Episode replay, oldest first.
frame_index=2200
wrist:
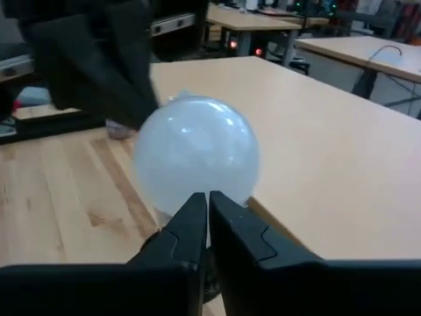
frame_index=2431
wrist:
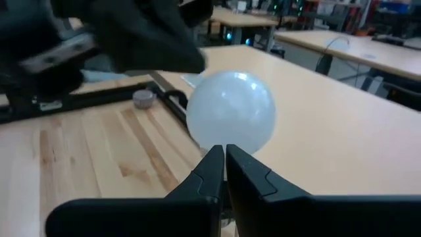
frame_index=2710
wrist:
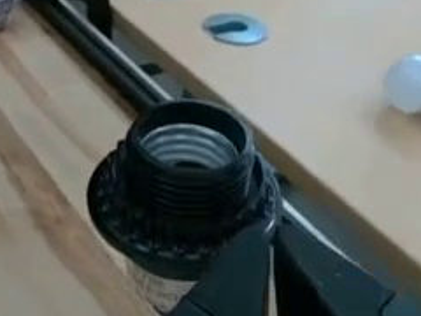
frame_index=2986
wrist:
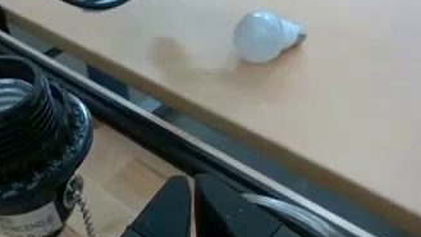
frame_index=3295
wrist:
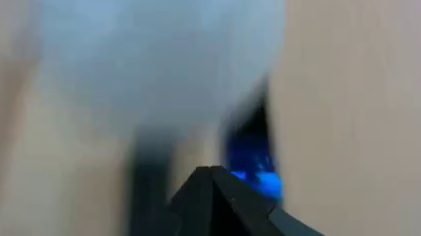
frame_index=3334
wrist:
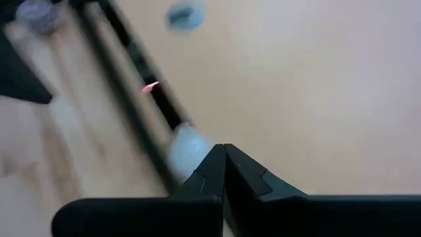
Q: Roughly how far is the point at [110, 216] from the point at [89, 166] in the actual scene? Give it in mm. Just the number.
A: 379
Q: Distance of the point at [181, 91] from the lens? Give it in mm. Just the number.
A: 422
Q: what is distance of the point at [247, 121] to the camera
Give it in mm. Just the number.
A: 389
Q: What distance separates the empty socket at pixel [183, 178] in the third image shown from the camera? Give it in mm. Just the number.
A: 143
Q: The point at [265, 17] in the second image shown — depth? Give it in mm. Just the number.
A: 2527
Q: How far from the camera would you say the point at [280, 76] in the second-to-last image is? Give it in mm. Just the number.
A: 189
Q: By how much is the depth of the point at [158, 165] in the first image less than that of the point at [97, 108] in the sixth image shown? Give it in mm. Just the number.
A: 282
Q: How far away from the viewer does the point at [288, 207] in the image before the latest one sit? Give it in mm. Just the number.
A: 155
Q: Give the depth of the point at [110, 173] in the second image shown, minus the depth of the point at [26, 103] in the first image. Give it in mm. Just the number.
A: -311
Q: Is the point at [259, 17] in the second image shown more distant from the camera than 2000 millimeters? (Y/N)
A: Y
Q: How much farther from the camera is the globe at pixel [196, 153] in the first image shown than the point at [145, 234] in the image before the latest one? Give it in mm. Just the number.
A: 66
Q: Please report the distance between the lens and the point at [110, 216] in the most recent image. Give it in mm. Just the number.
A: 35
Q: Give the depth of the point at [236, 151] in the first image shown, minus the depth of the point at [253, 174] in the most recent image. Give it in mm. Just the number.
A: 60
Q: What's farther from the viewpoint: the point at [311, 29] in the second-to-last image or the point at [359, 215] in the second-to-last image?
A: point at [311, 29] in the second-to-last image
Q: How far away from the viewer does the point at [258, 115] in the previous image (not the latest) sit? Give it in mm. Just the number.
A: 185
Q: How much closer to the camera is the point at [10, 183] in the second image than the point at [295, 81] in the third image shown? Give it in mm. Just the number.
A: 186
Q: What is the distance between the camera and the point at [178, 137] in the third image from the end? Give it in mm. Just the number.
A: 398
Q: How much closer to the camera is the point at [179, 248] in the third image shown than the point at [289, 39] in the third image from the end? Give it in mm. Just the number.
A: 356
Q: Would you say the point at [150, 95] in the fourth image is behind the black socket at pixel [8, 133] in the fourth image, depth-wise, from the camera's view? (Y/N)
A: Y
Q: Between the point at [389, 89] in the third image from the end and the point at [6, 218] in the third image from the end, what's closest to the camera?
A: point at [6, 218] in the third image from the end
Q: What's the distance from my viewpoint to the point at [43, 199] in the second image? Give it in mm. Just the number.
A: 373
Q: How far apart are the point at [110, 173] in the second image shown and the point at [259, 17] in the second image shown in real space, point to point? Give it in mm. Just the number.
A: 2564
